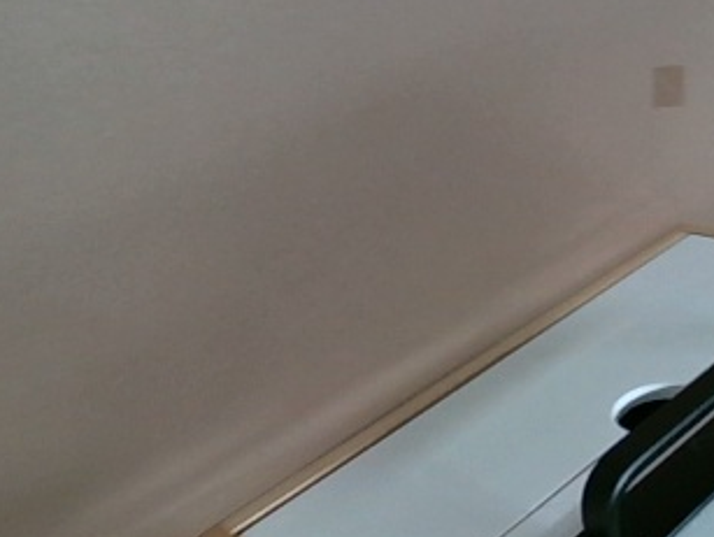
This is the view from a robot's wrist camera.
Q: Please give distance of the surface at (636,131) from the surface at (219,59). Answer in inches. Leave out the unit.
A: 10.1
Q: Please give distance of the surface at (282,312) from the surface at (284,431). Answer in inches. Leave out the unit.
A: 2.2
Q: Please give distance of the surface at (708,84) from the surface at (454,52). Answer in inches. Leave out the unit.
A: 8.0
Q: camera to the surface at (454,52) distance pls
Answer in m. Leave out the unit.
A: 0.427
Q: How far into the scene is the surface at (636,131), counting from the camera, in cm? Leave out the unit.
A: 50.8
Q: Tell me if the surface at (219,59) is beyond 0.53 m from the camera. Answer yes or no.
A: No
